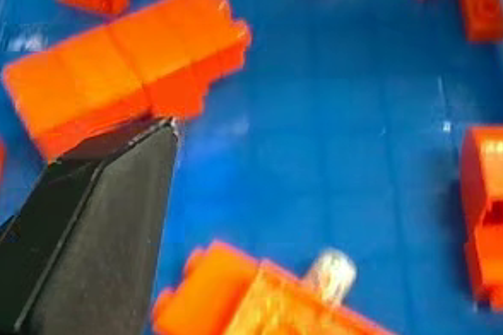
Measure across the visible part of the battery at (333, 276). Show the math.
Physical span ≈ 1.2 cm
Edges: (314, 264), (349, 287)
Span in the image = √((349 − 314)² + (287 − 264)²) = 42 px
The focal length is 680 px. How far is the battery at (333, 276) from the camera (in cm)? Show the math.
Distance from the camera = focal length × physical span ÷ span in the image = 680 × 1.2 ÷ 42 = 19.4 cm
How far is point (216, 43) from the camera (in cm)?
22.4
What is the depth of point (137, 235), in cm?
8.3
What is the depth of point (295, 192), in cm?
22.4
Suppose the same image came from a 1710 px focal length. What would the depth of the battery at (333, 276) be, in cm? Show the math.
Distance from the camera = focal length × physical span ÷ span in the image = 1710 × 1.2 ÷ 42 = 48.9 cm
